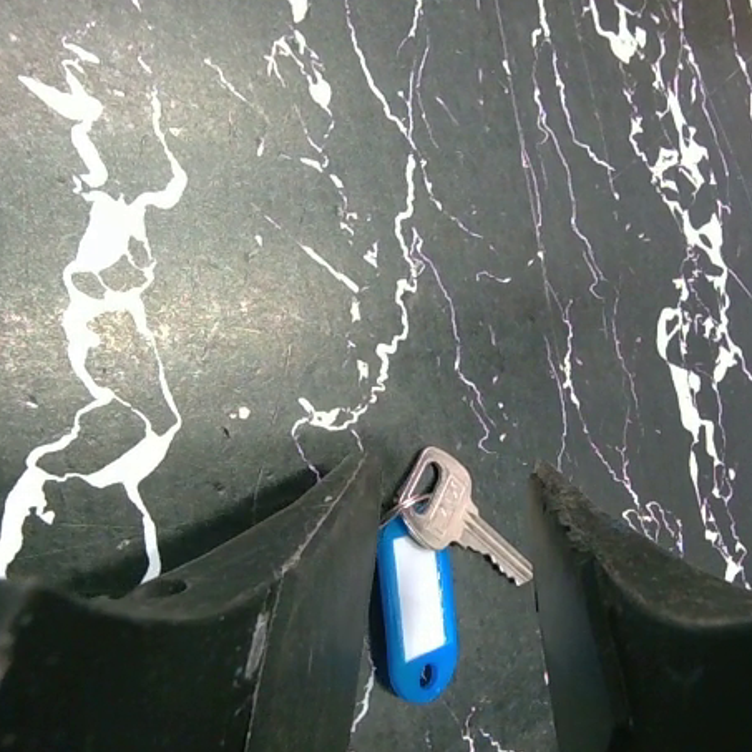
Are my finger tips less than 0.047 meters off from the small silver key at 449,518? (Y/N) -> Y
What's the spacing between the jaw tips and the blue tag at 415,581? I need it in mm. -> The blue tag at 415,581 is 31 millimeters away.
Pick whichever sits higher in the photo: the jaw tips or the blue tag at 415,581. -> In the photo, the jaw tips appear higher than the blue tag at 415,581.
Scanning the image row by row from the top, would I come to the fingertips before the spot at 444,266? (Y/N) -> N.
